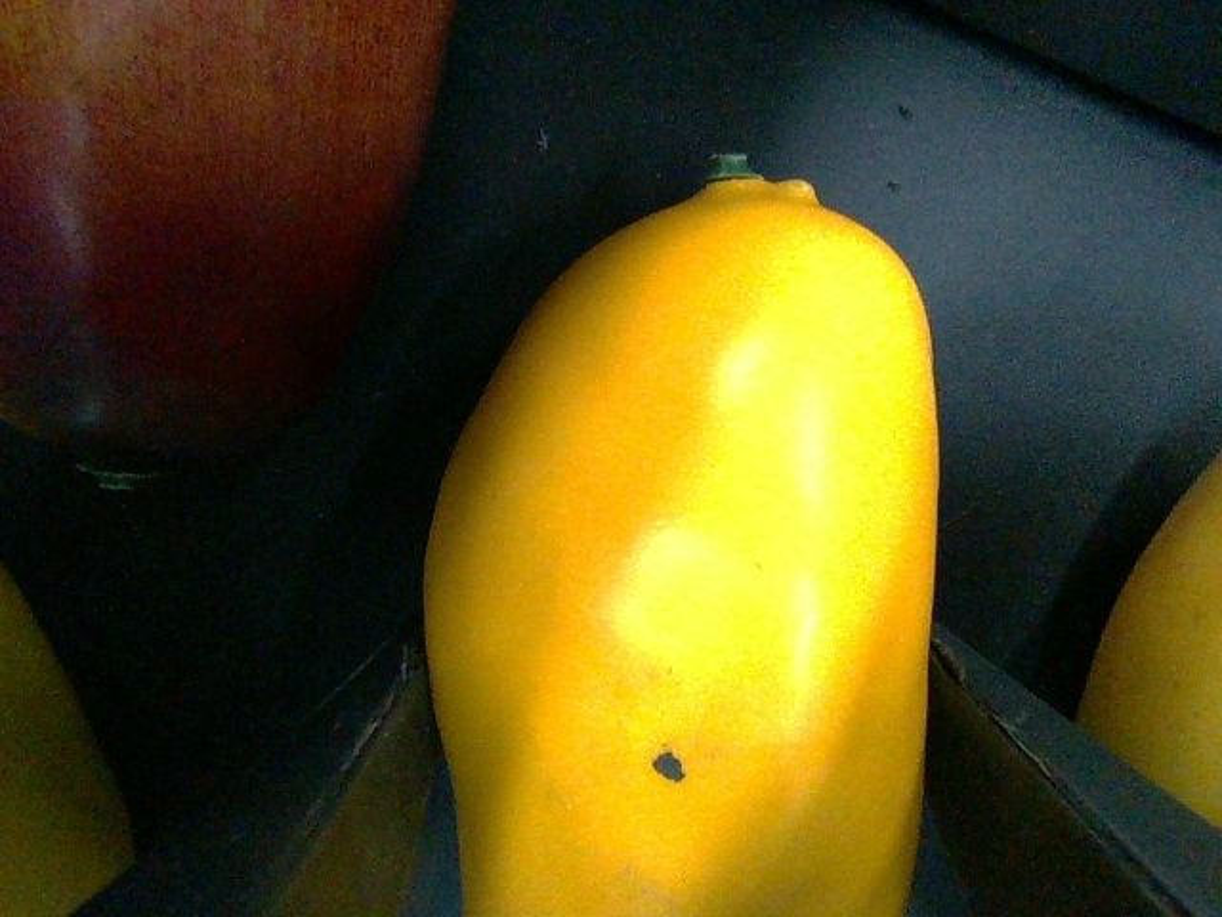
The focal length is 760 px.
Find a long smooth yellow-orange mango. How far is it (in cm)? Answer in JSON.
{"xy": [680, 564], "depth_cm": 7.0}
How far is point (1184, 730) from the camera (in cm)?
8.0
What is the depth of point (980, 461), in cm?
11.5
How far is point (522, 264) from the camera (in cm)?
12.1
